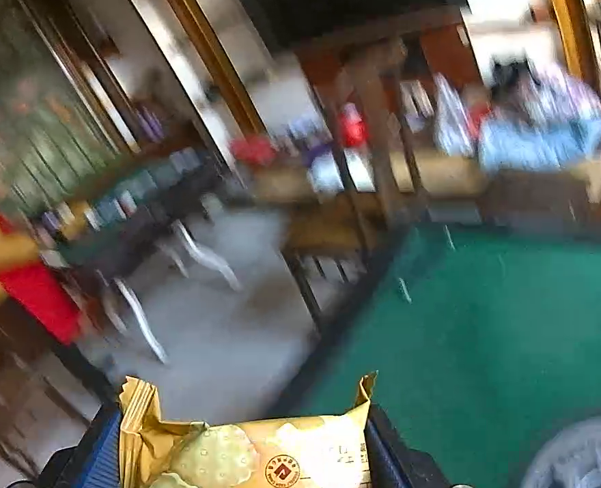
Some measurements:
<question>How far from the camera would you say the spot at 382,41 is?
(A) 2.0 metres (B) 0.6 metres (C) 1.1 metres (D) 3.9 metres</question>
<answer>A</answer>
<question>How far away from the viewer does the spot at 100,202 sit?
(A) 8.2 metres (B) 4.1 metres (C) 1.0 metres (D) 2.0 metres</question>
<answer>D</answer>
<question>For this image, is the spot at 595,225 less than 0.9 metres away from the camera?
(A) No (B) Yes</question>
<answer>B</answer>
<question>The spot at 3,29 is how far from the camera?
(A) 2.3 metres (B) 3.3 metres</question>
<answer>A</answer>
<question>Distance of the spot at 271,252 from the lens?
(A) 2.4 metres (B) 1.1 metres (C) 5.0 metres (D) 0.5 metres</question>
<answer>A</answer>
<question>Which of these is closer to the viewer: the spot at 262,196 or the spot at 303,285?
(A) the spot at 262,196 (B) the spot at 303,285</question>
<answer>B</answer>
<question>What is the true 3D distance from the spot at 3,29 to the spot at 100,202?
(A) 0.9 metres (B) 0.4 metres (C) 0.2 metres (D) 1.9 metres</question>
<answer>D</answer>
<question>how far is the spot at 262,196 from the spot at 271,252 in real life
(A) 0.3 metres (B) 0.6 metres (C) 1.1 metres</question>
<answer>B</answer>
